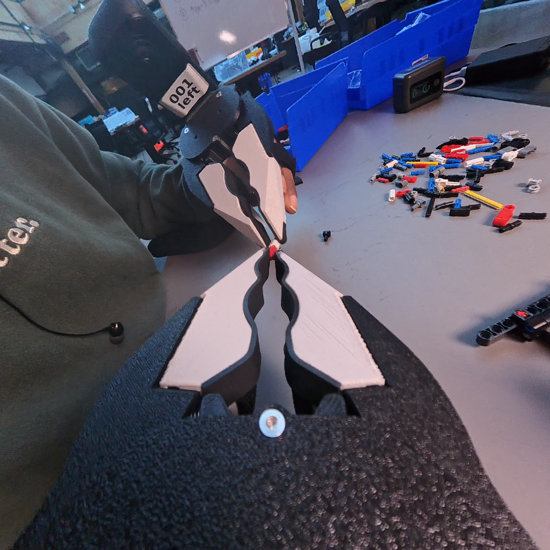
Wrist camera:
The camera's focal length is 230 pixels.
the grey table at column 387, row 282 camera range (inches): 8.2
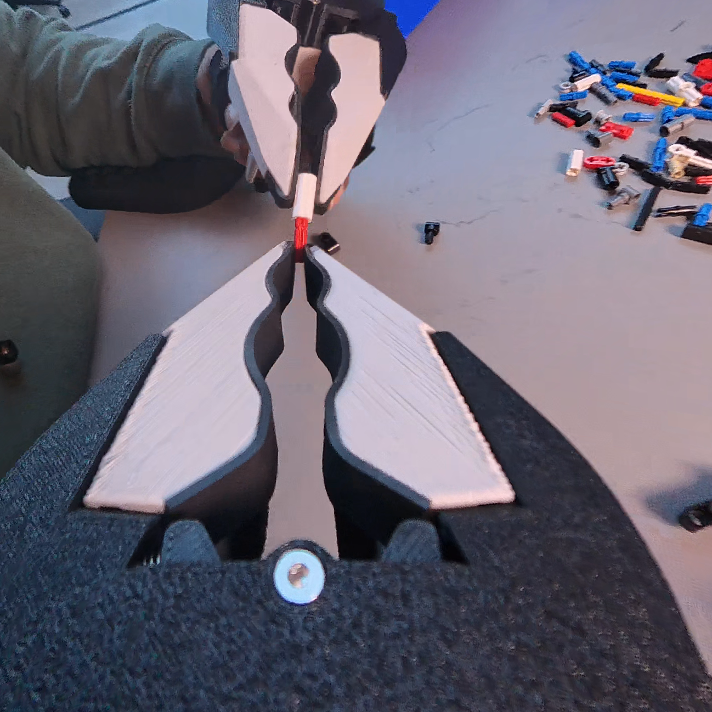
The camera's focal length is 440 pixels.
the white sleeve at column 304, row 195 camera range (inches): 5.7
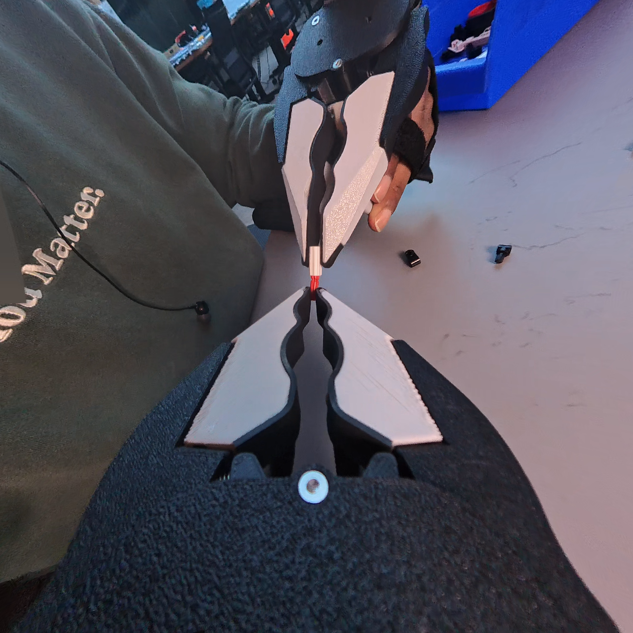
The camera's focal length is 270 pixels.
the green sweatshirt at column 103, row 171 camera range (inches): 8.2
